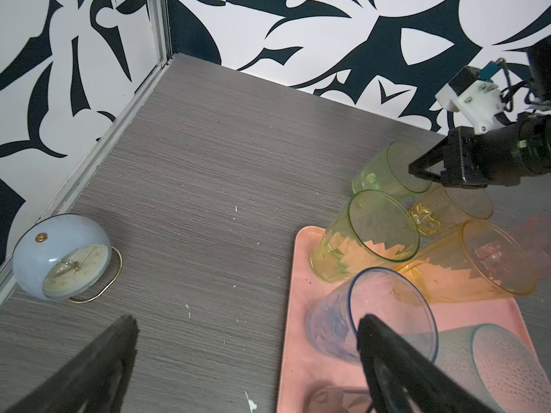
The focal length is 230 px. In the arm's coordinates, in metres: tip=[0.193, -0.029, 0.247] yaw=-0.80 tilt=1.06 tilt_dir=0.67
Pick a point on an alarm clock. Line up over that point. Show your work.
Alarm clock: at (61, 257)
Where the gripper would land: (211, 354)
Gap right in the image ≈ -0.164 m
Gap up in the image ≈ 0.078 m
Image right, in the arm's axes = (cos(yaw), sin(yaw)) = (cos(-0.80), sin(-0.80)) = (0.697, -0.717)
Image up, in the arm's axes = (-sin(yaw), cos(yaw)) = (0.717, 0.697)
Move = gap right × image right + gap up × image up = -0.164 × (0.697, -0.717) + 0.078 × (0.717, 0.697) = (-0.058, 0.172) m
Target = tip + move = (0.193, -0.029) + (-0.058, 0.172) = (0.135, 0.143) m
Distance to move = √((-0.058)² + 0.172²) = 0.182 m
Lined up before moving (within 0.02 m)? 0.182 ≥ 0.02, so no
